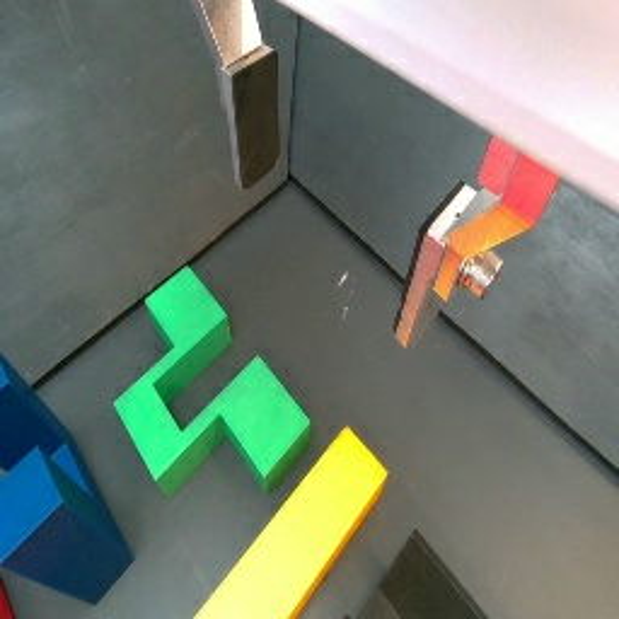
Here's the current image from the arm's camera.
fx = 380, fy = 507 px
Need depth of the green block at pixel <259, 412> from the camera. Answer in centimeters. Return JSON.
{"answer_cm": 27.8}
